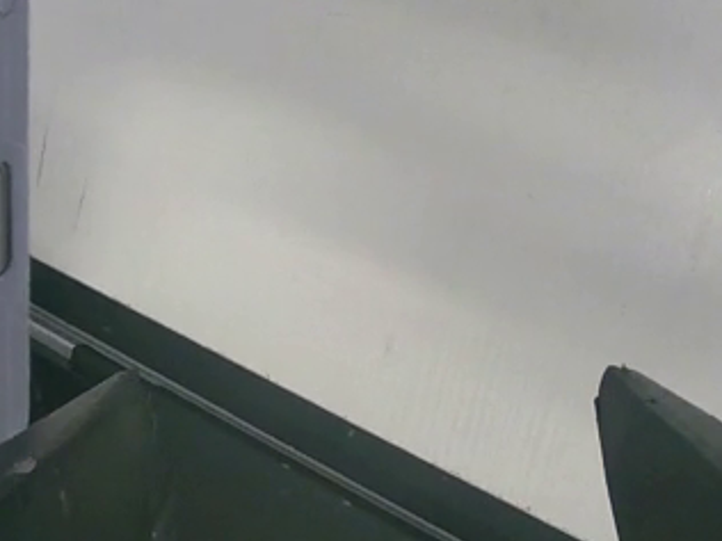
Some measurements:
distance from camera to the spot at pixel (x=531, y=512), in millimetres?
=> 393
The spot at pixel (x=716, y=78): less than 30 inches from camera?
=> Yes.
